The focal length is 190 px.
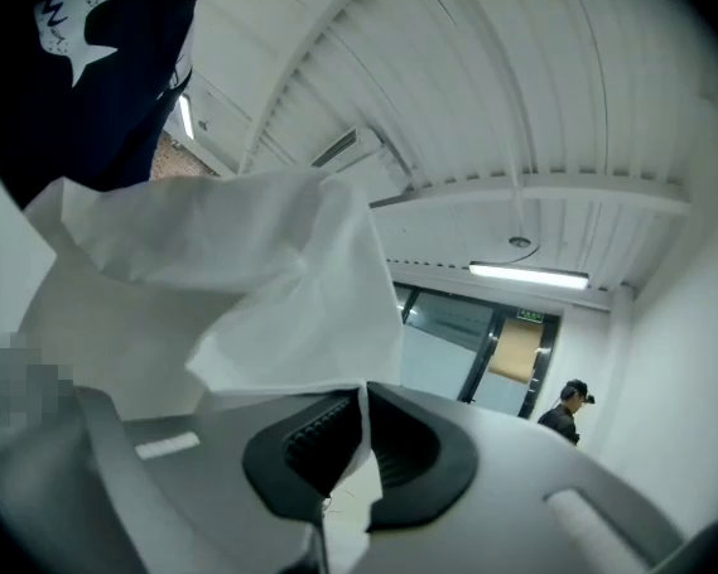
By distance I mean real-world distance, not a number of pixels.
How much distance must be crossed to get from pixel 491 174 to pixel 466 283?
176.5 centimetres

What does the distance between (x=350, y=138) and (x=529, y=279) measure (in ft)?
6.88

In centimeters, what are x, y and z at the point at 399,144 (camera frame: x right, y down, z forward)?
(37.0, -135.4, 153.5)

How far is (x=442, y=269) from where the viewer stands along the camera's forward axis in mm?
3068

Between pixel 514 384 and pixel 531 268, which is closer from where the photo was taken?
pixel 531 268

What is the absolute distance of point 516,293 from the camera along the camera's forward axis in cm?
217.2

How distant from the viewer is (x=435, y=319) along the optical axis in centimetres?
313.3

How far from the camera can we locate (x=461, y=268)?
2806 mm

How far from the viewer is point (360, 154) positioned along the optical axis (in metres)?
1.52

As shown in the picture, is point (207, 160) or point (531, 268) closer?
point (531, 268)

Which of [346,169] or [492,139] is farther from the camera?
[346,169]

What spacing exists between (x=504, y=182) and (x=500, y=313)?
2.01 m

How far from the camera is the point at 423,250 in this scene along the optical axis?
2977 mm

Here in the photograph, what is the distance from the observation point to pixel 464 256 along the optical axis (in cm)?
249.8

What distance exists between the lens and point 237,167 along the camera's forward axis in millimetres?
3083

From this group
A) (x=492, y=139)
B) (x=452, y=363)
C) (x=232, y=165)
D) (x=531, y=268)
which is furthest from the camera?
(x=232, y=165)

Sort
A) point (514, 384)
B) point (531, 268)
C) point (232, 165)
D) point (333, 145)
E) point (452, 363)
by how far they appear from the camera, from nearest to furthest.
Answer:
1. point (531, 268)
2. point (333, 145)
3. point (514, 384)
4. point (452, 363)
5. point (232, 165)

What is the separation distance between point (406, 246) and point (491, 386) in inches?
98.30

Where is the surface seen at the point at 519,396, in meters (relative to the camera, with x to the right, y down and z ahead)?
(2.028, 1.400, 1.755)

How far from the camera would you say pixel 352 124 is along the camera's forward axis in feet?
5.08

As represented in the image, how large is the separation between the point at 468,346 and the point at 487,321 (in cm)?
48.8

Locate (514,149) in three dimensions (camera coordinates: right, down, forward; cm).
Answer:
(114.9, -104.3, 98.5)

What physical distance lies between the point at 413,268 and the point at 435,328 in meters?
1.20
